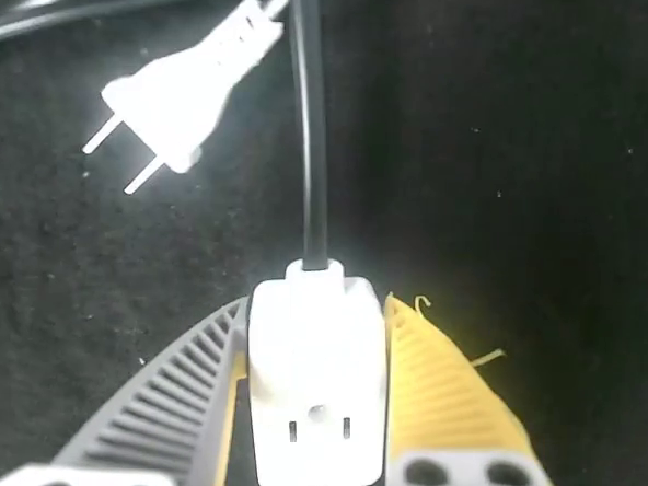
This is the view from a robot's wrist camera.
Q: Judge whether the socket located at 313,393 lies more than 30 centimeters away from the camera. Reply YES or NO.
A: NO
Q: What is the true 3D distance from the surface at 151,183 to the socket located at 313,393? Reply in plain English.
A: Roughly 6.6 centimeters in a straight line.
Q: Estimate how far from the lens the surface at 187,392 is. Reply in plain English.
A: Roughly 9.4 centimeters.
Q: Tell me if the surface at 522,113 is nearer to the camera than 21 centimeters. Reply YES or NO.
A: YES
Q: Which is at less depth: the surface at 429,215 or the surface at 334,417? Reply in plain English.
A: The surface at 334,417, I think.
Q: From the camera, how far is the surface at 151,183? Reply in plain English.
A: It's 12.7 centimeters away.
Q: what depth is the surface at 101,235 at
Reply in plain English.
A: Somewhere near 13.0 centimeters.
